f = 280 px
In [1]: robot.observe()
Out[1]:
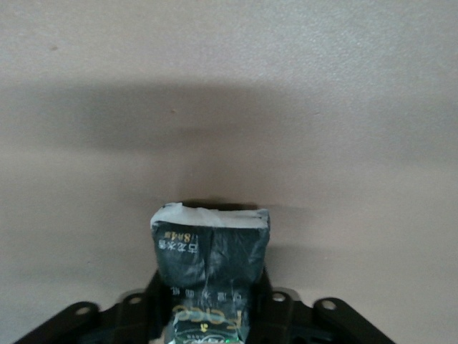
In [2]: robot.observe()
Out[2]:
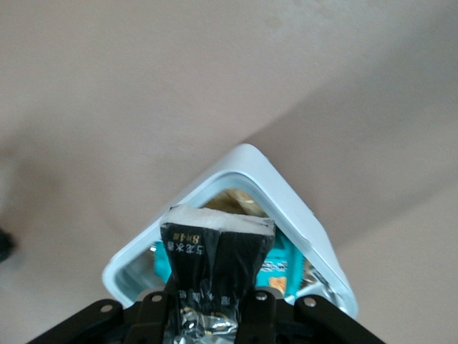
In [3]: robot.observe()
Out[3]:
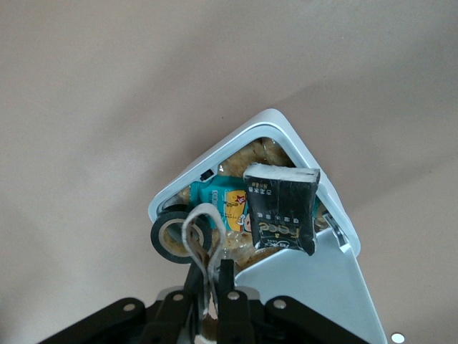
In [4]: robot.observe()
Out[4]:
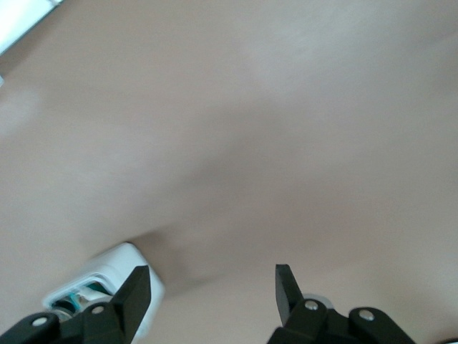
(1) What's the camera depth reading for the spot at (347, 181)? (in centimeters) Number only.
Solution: 50.3
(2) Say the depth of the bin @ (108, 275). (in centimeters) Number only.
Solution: 48.3
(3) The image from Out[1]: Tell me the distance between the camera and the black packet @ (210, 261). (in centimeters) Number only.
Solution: 12.1
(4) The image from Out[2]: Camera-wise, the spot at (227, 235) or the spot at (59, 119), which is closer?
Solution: spot at (227, 235)
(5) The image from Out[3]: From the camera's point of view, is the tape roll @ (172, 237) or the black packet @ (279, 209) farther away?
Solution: tape roll
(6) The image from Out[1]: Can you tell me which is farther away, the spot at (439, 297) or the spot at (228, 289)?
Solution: spot at (439, 297)
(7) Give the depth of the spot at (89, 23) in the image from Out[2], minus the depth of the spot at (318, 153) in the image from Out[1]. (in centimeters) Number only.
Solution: 13.5
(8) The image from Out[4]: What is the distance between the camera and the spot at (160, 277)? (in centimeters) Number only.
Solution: 61.6
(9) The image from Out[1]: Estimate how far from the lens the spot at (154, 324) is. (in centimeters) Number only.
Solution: 11.9
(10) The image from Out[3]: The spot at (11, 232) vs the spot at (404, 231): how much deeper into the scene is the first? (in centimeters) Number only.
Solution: 12.3
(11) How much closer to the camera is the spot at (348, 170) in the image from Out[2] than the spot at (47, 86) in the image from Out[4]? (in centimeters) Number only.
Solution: 21.6
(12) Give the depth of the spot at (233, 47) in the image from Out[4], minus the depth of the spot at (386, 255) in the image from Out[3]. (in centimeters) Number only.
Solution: 8.7
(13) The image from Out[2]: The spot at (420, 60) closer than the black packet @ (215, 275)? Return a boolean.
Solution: False
